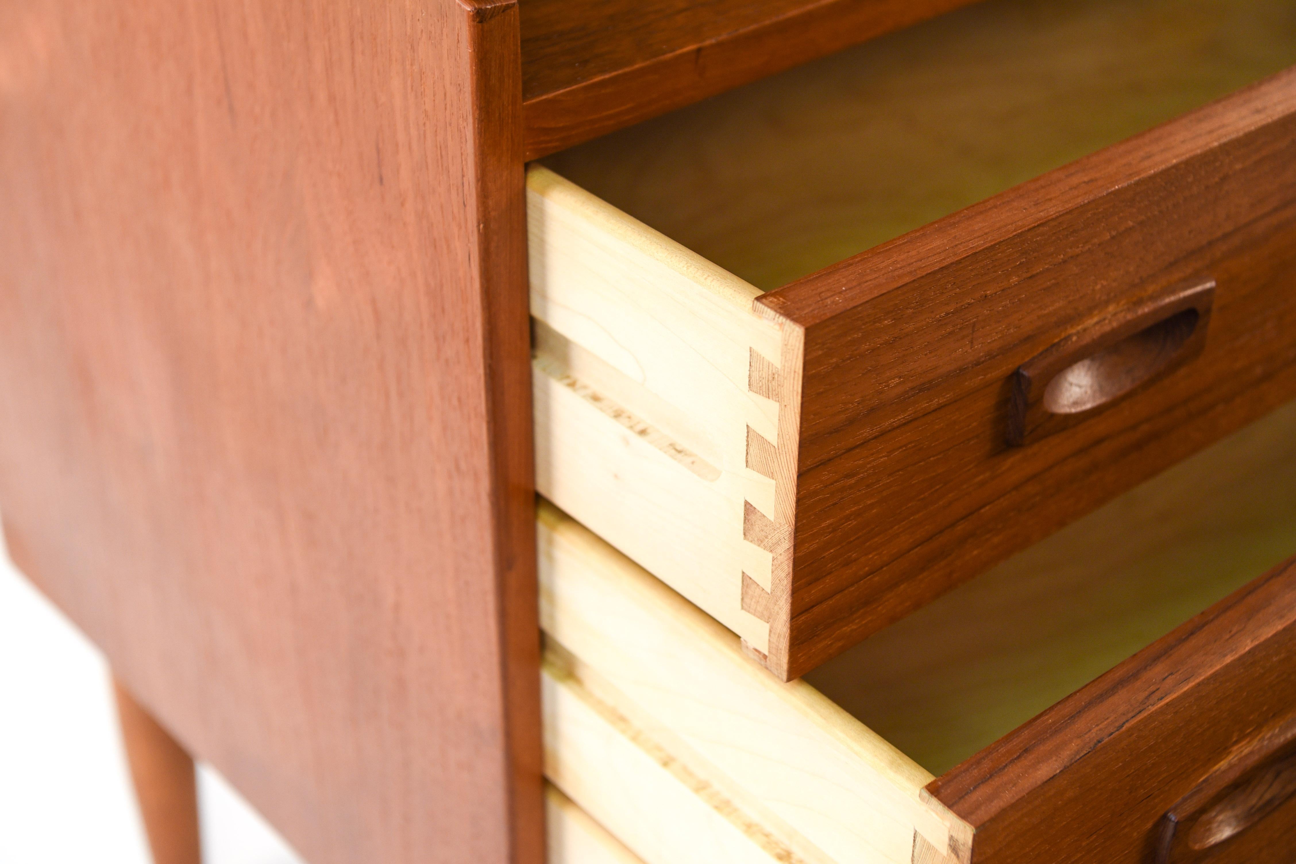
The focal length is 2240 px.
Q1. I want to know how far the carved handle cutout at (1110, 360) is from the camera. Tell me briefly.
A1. The carved handle cutout at (1110, 360) has a depth from the camera of 80.6 cm.

